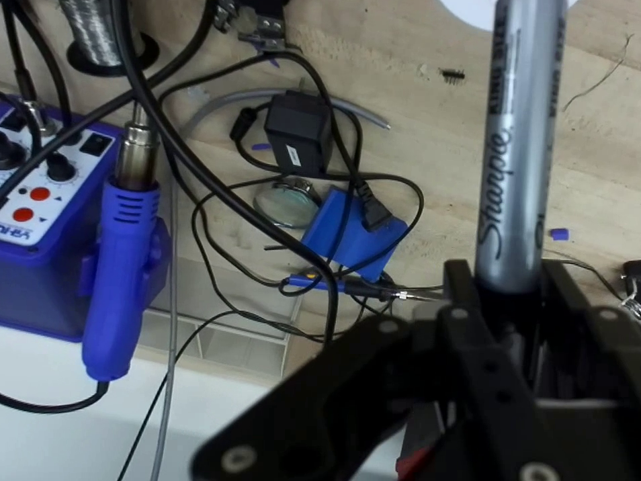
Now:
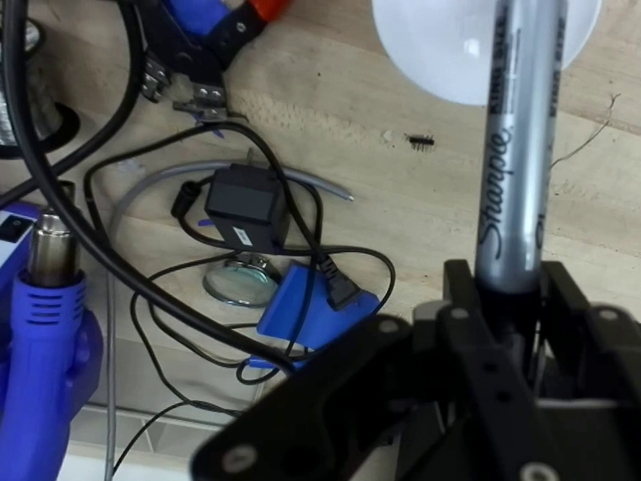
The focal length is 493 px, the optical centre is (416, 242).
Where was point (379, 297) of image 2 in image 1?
[407, 224]
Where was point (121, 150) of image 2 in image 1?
[191, 76]
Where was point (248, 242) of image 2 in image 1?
[298, 163]
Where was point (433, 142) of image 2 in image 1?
[463, 76]
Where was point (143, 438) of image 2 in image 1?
[195, 342]
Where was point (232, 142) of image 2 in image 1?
[287, 71]
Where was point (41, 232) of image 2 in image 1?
[127, 142]
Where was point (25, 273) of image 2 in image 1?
[113, 178]
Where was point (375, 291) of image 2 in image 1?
[405, 218]
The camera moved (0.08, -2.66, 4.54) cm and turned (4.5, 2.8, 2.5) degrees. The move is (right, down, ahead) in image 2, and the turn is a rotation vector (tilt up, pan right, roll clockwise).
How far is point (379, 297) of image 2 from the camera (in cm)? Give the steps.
In image 1: (407, 224)
Lens distortion: small
Corrected for the turn = (407, 224) rotated by (-4.5, -2.8, -2.5) degrees = (383, 264)
Parallax in y = 264 - 297 = -33 px
Pixels from centre = 264 - 242 = 22 px
Depth = (focal length * move down - pixels from centre * move ahead) / parallax = (493 * (-2.66) - 22 * 4.54) / (-33) = (-1311.38 - 99.88) / (-33) = -1411.26 / (-33) = 42.8 cm
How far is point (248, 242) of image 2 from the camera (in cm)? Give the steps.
In image 1: (298, 163)
Lens distortion: small
Corrected for the turn = (298, 163) rotated by (-4.5, -2.8, -2.5) degrees = (271, 207)
Parallax in y = 207 - 242 = -35 px
Pixels from centre = 207 - 242 = -35 px
Depth = (focal length * move down - pixels from centre * move ahead) / parallax = (493 * (-2.66) - (-35) * 4.54) / (-35) = (-1311.38 - (-158.9)) / (-35) = -1152.48 / (-35) = 32.9 cm
